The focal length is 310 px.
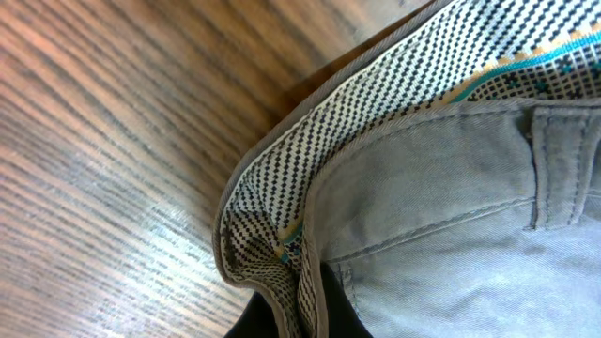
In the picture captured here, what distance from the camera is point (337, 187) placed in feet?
0.27

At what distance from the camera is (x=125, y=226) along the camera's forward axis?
8.6cm

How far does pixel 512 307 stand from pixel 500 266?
0.076 feet

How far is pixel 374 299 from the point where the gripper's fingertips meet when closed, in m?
0.03

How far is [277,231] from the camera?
87mm

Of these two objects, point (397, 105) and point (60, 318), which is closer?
point (397, 105)

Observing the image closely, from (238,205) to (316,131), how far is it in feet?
0.09

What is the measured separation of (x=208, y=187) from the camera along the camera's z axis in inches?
3.27

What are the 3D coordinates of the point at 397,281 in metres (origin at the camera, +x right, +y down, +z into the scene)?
(0.031, 0.036, 0.097)

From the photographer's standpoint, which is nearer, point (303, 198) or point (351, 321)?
point (351, 321)

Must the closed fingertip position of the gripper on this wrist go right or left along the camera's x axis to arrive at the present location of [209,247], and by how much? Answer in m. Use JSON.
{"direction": "left", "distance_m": 0.026}

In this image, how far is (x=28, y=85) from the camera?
69 mm

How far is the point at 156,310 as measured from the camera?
0.324ft

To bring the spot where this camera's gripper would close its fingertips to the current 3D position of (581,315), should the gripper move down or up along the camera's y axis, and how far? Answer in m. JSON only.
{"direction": "down", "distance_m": 0.023}

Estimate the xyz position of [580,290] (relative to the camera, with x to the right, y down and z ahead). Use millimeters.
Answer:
(101, 44, 109)

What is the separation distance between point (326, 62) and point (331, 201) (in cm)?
3.7

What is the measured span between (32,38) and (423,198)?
0.335 feet

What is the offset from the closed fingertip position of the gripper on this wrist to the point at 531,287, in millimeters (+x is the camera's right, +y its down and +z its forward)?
(81, 8, 11)

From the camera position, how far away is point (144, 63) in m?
0.07

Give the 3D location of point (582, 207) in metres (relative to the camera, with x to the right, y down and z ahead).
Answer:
(0.086, 0.011, 0.093)

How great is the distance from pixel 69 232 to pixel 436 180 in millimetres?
104

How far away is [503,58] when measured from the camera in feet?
0.24

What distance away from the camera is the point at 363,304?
0.10 metres
